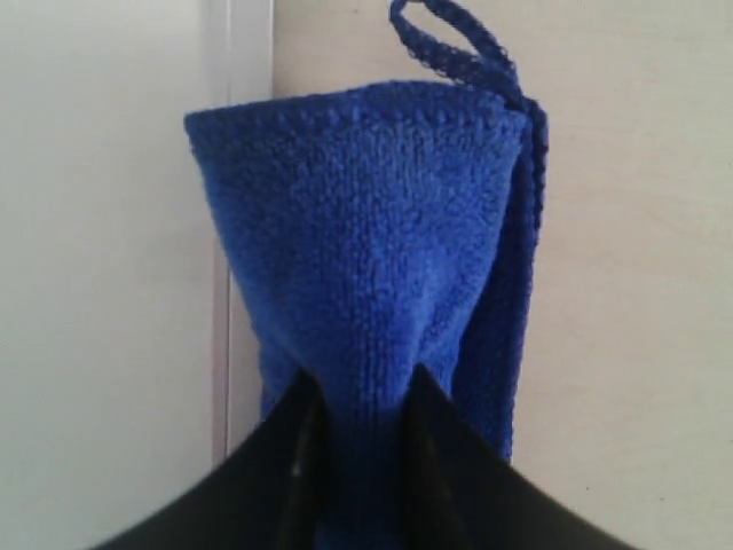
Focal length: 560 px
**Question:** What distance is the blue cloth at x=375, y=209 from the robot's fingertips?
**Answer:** 0.047 meters

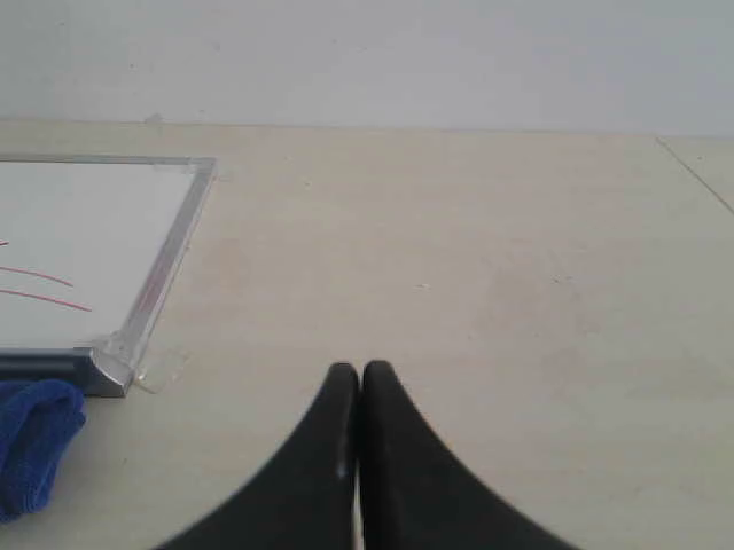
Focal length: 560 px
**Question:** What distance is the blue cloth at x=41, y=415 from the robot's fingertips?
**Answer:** 0.242 meters

